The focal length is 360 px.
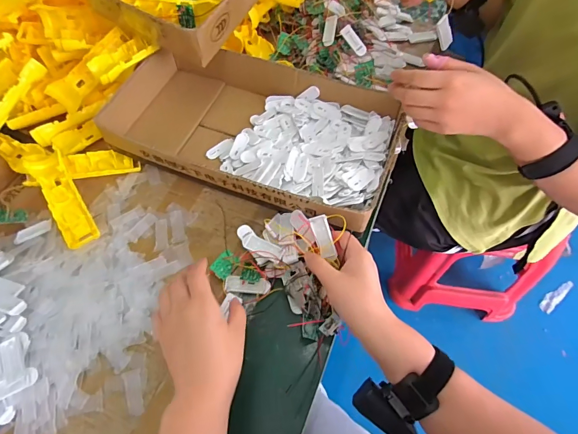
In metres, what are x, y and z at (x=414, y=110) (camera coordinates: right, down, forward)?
(0.154, -0.131, 0.440)

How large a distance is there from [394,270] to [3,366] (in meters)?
1.05

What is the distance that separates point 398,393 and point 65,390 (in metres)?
0.36

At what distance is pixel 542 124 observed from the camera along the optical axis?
0.40m

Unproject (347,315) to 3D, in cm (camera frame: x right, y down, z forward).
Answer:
(6.1, 10.3, 37.4)

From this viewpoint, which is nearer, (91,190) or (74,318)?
(74,318)

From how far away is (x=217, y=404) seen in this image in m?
0.30

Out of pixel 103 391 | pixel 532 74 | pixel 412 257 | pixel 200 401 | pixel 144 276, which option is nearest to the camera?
pixel 200 401

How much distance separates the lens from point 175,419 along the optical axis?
0.974ft

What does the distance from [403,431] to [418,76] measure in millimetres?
389

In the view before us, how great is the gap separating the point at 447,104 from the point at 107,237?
0.48 meters

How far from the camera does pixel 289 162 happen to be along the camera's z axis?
1.683ft

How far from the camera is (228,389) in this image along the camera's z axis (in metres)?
0.32

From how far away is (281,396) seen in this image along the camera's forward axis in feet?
1.34

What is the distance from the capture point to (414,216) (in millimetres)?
722

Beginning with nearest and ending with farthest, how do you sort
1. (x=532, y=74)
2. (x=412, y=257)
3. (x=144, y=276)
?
1. (x=144, y=276)
2. (x=532, y=74)
3. (x=412, y=257)

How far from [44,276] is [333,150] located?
0.43 m

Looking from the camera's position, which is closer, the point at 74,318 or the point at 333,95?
the point at 74,318

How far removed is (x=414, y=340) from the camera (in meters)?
0.35

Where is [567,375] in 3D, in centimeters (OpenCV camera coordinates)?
(84.2, 47.8, 107.7)

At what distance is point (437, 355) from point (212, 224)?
1.077 ft

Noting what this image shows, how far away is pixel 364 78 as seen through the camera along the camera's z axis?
2.084 feet

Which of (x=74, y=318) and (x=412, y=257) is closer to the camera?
(x=74, y=318)
